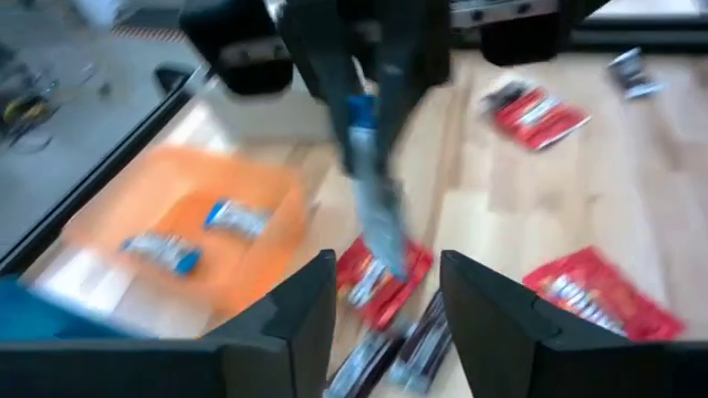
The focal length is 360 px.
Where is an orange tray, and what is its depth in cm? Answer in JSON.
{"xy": [160, 197], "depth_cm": 39.2}
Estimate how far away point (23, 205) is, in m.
1.76
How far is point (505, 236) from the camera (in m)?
0.32
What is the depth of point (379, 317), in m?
0.28
